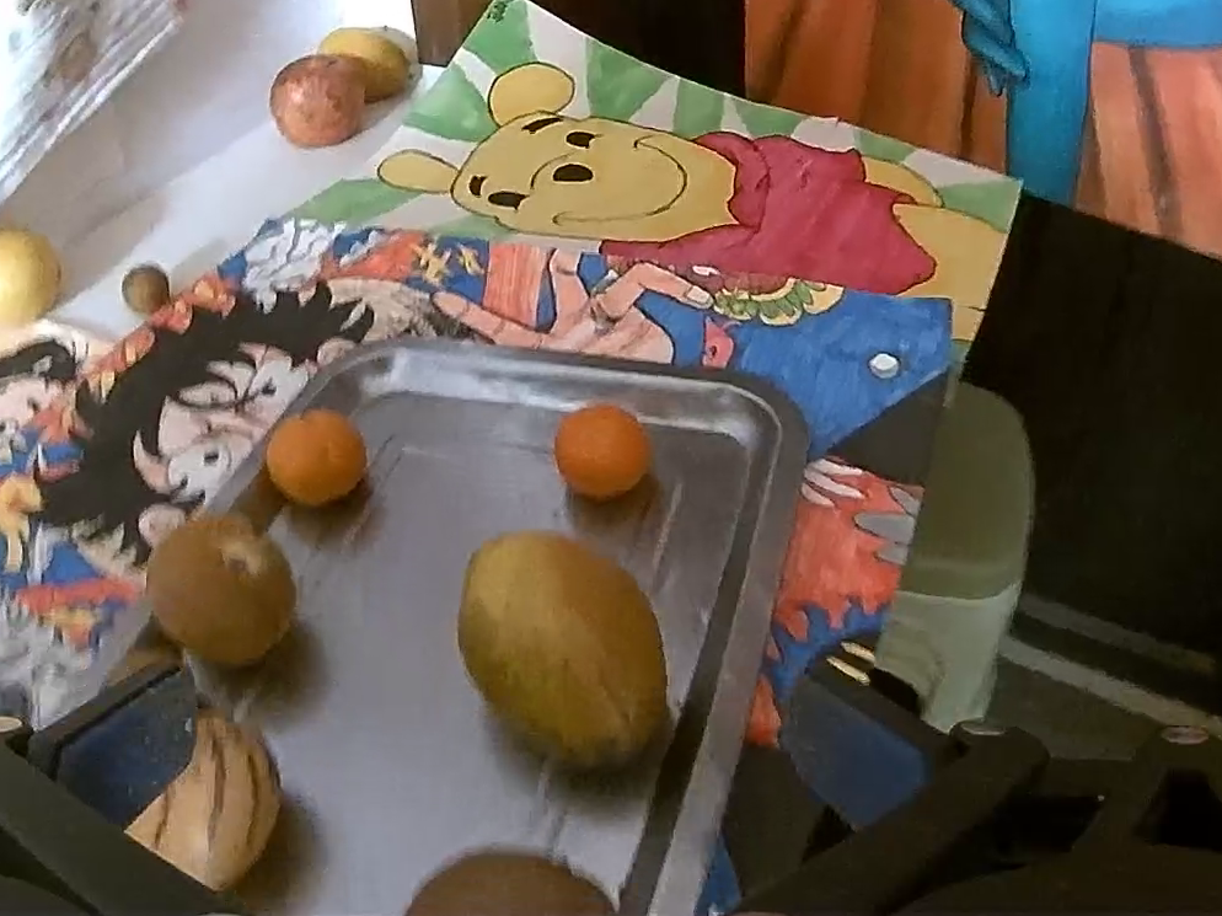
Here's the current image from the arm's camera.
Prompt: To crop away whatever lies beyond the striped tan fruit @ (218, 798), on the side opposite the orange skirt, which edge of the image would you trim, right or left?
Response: Left

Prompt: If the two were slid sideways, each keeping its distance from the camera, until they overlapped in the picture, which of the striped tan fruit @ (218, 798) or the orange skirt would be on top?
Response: The striped tan fruit

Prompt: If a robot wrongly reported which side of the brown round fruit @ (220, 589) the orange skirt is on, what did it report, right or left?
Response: Left

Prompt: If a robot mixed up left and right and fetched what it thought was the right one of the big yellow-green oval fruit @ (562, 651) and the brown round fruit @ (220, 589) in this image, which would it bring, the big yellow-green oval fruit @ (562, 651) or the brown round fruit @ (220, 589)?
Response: The brown round fruit

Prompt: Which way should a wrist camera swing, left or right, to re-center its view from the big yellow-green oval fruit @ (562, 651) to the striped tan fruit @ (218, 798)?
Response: Left

